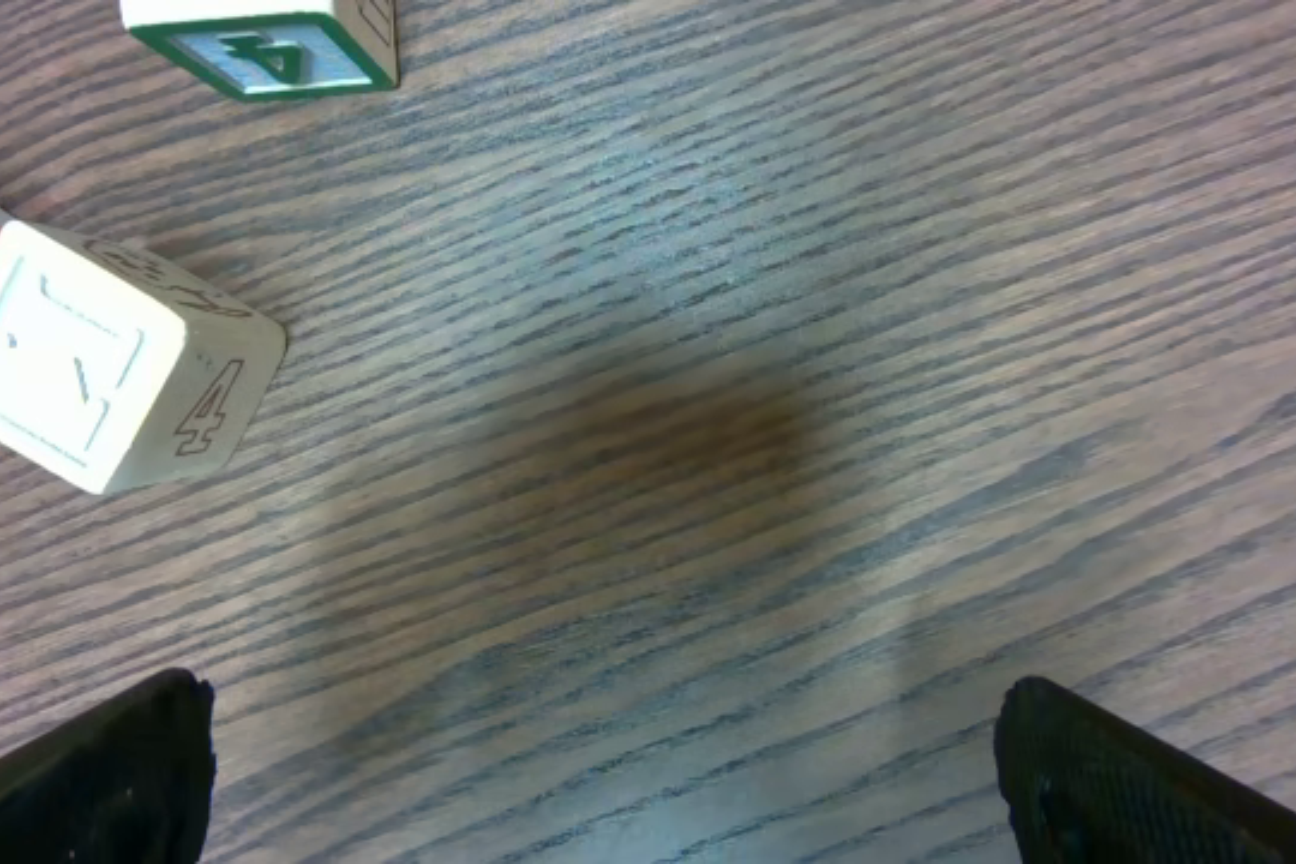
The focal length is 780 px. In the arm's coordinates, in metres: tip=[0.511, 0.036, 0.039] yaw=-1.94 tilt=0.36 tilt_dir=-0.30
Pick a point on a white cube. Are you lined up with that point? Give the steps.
White cube: at (111, 361)
Spot straight below the gripper: (630, 608)
Error right in the image ≈ -0.073 m
Error up in the image ≈ 0.042 m
Image right, in the arm's axes = (cos(yaw), sin(yaw)) = (cos(-1.94), sin(-1.94)) = (-0.361, -0.933)
Image up, in the arm's axes = (-sin(yaw), cos(yaw)) = (0.933, -0.361)
Move = error right × image right + error up × image up = -0.073 × (-0.361, -0.933) + 0.042 × (0.933, -0.361) = (0.066, 0.053) m
Target = tip + move = (0.511, 0.036) + (0.066, 0.053) = (0.577, 0.089) m
Length of the move = √(0.066² + 0.053²) = 0.085 m
Lined up (within 0.02 m)? 0.085 ≥ 0.02, so no
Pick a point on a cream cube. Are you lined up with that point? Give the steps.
Cream cube: at (272, 49)
Spot straight below the gripper: (630, 608)
Error right in the image ≈ -0.054 m
Error up in the image ≈ 0.090 m
Image right, in the arm's axes = (cos(yaw), sin(yaw)) = (cos(-1.94), sin(-1.94)) = (-0.361, -0.933)
Image up, in the arm's axes = (-sin(yaw), cos(yaw)) = (0.933, -0.361)
Move = error right × image right + error up × image up = -0.054 × (-0.361, -0.933) + 0.090 × (0.933, -0.361) = (0.103, 0.018) m
Target = tip + move = (0.511, 0.036) + (0.103, 0.018) = (0.614, 0.054) m
Length of the move = √(0.103² + 0.018²) = 0.105 m
Lined up (within 0.02 m)? 0.105 ≥ 0.02, so no
